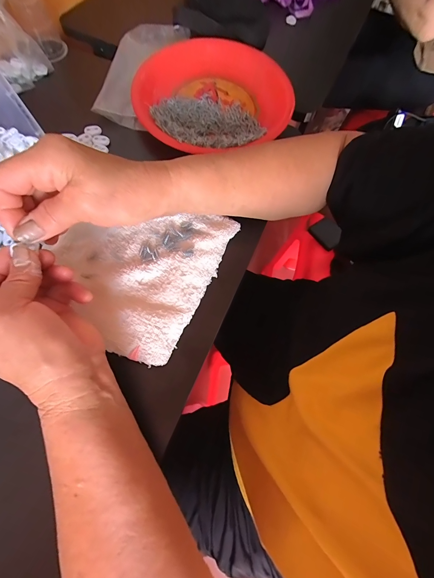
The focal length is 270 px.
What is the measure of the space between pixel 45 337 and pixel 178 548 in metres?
0.167

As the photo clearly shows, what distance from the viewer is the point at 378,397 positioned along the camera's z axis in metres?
0.192

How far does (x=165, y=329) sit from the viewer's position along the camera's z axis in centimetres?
25.7

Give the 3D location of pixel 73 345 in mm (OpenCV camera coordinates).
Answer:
(-103, 40, 194)

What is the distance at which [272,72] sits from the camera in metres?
0.405

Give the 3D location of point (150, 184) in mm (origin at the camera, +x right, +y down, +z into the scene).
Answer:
(-52, -82, 214)

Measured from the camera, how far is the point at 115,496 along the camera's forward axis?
0.564 ft

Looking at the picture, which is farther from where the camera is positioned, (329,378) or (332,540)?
(329,378)

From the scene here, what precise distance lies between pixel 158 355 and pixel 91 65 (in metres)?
0.552

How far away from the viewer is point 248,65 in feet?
1.387

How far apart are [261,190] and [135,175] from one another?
0.415 feet

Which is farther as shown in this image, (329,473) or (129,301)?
(129,301)

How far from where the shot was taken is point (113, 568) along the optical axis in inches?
6.22

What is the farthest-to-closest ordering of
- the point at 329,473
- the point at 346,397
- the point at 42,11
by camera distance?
the point at 42,11 > the point at 346,397 > the point at 329,473

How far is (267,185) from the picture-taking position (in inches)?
10.76

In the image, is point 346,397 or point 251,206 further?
point 251,206

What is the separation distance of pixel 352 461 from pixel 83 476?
175 millimetres

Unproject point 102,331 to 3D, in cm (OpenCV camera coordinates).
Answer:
(-10.9, 4.1, 25.7)

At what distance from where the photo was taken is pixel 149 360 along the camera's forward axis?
0.250 metres

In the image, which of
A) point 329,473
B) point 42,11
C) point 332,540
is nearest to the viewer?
point 332,540

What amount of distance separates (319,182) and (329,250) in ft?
1.306

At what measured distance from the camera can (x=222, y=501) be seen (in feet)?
1.168

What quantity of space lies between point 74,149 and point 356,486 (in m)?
0.287
